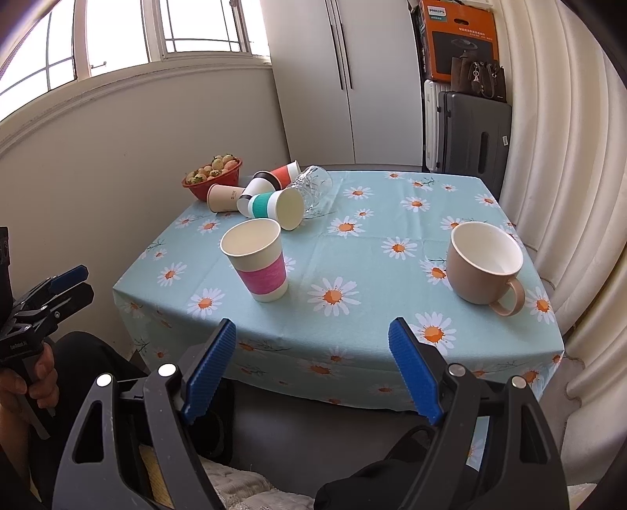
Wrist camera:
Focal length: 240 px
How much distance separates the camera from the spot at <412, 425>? approx. 46.5cm
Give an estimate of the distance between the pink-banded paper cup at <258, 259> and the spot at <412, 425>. approx. 56.3cm
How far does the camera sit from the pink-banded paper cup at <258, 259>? approx. 26.0cm
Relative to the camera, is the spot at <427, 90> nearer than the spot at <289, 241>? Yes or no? no
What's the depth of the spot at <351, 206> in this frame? approx. 47.3cm
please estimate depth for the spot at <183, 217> approx. 58.1cm
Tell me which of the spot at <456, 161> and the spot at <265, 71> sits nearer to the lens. the spot at <456, 161>
